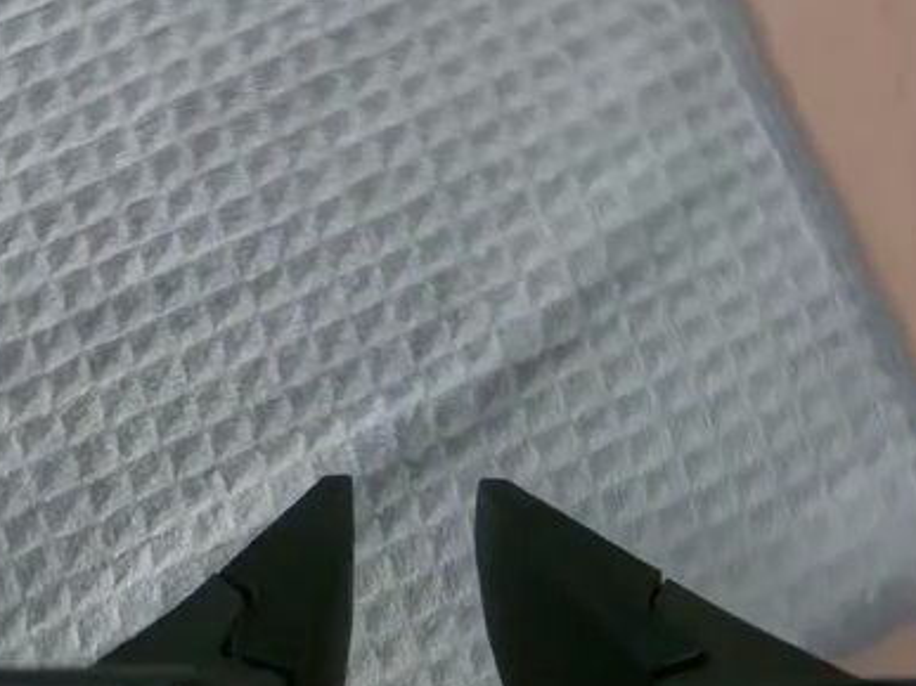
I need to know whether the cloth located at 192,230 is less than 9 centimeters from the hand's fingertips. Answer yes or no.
Yes
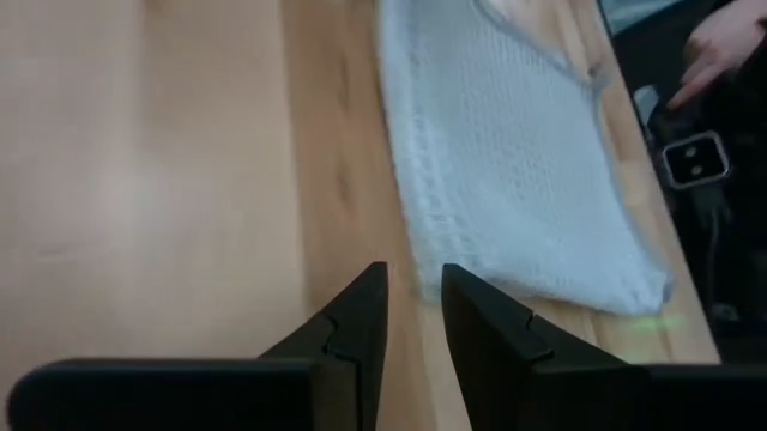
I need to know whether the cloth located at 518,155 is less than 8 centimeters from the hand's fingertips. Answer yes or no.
No
